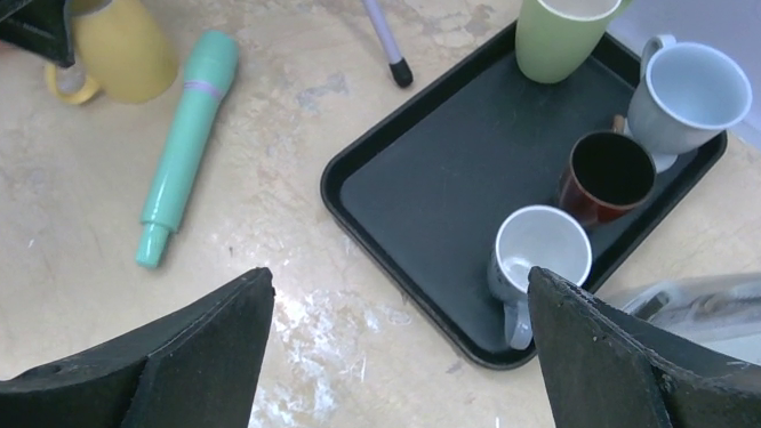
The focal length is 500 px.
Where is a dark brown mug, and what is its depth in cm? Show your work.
Position in the image: (606, 175)
Edge pixels: (570, 152), (636, 207)
Size in pixels = √((636 − 570)² + (207 − 152)²) = 86 px
Physical size ≈ 6.7 cm
Depth = focal length × physical size ÷ size in pixels = 500 × 6.7 ÷ 86 = 39.0 cm
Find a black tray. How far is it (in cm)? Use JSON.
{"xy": [430, 154], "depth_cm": 48.0}
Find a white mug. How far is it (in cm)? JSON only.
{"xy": [533, 252], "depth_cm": 41.3}
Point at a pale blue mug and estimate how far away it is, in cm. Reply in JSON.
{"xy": [693, 93], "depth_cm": 43.4}
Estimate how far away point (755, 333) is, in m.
0.24
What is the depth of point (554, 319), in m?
0.12
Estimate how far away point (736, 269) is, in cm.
44.4
